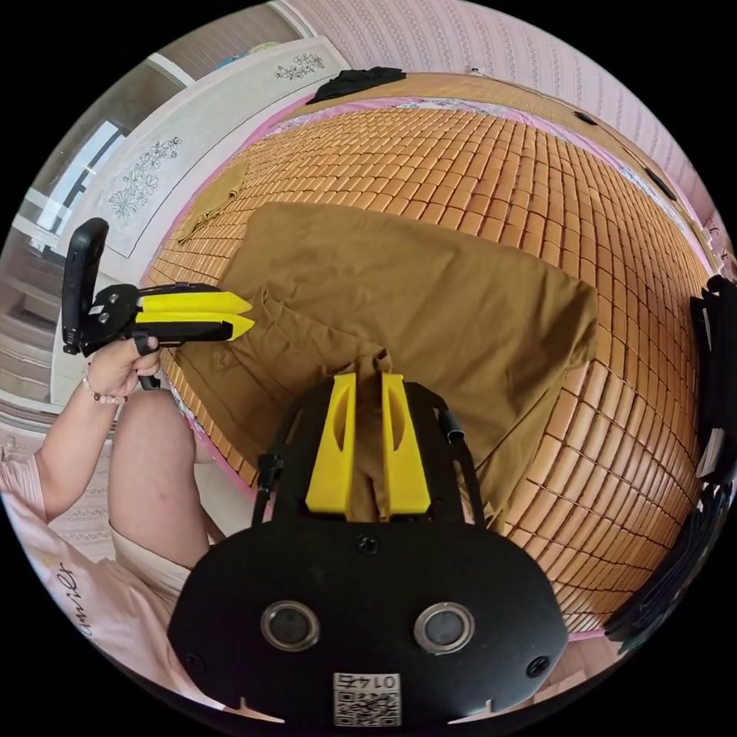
From the camera's viewpoint, the farther of the surface at x=464, y=392 and the surface at x=311, y=317 is the surface at x=311, y=317.
Of the surface at x=461, y=241 and the surface at x=550, y=279, the camera is closer to the surface at x=550, y=279.
The surface at x=401, y=258 has a depth from the camera of 7.0 inches.
Seen from the camera, the surface at x=384, y=348 lies at a depth of 6.3 inches.
Judging by eye, the surface at x=531, y=363 is 5.1 inches from the camera.
In the real scene, the surface at x=550, y=279 and the surface at x=311, y=317 are separated by 8.4 inches, point to point.
